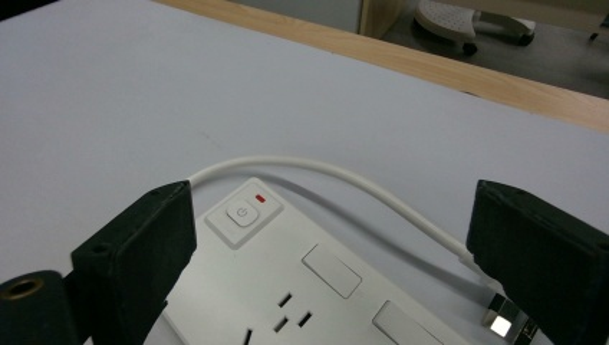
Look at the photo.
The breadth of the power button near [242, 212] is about 1.3 centimetres.
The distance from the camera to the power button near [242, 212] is 17.6 centimetres.
